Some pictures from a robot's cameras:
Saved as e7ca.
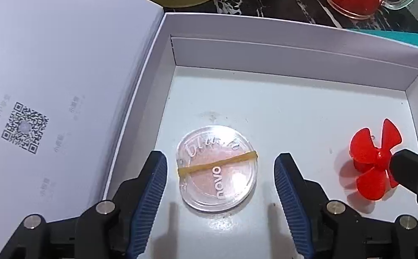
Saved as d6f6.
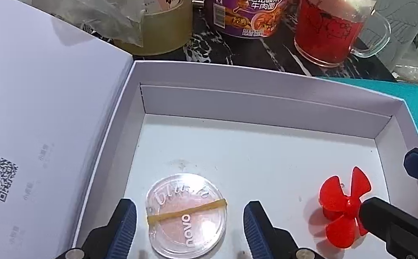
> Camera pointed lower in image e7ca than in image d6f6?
yes
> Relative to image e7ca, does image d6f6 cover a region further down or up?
up
